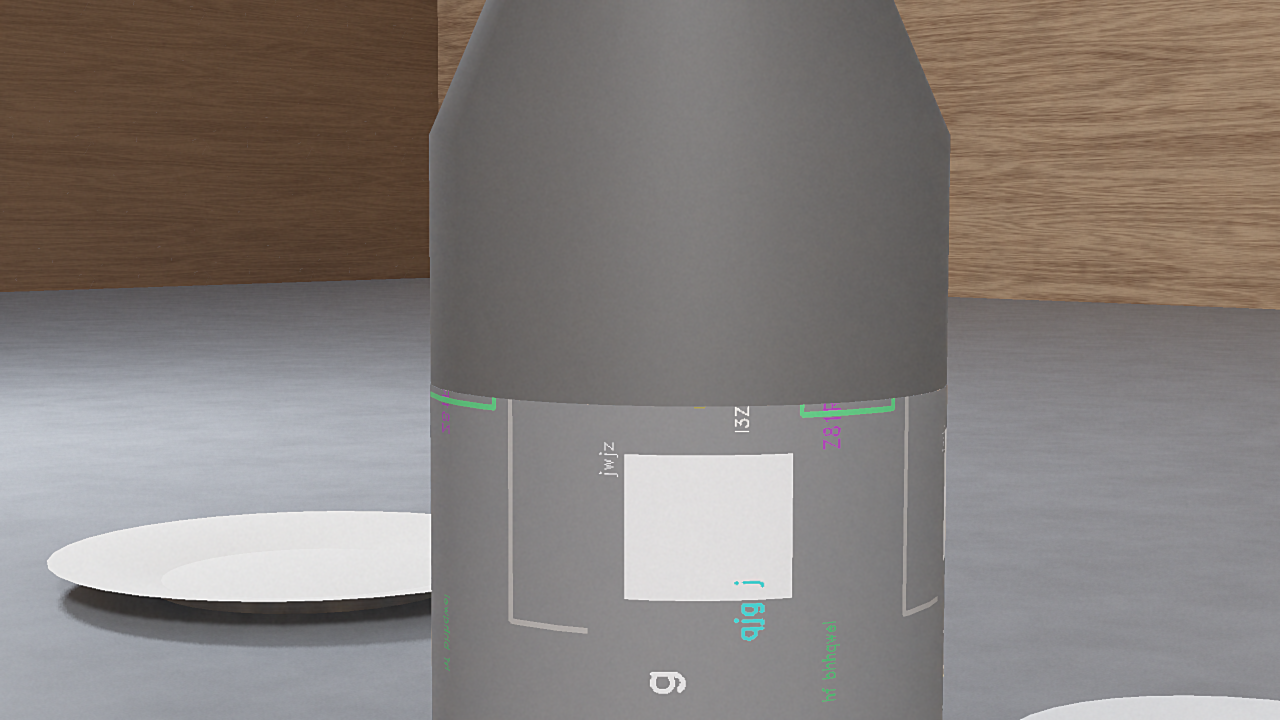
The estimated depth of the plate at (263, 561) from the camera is 934 mm.
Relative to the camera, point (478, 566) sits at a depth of 263 mm.
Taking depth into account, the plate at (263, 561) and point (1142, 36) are 2915 mm apart.
